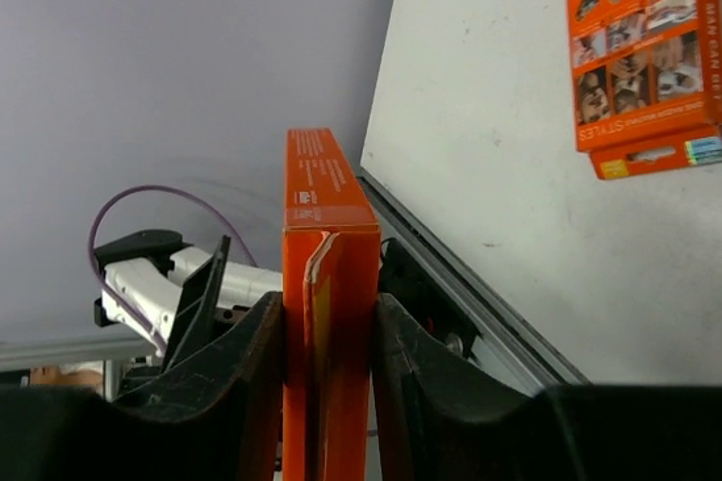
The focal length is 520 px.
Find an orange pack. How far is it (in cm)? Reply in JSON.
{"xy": [646, 47], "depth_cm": 34.8}
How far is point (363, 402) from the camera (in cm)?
13.4
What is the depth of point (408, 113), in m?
0.68
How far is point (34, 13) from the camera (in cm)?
60.4
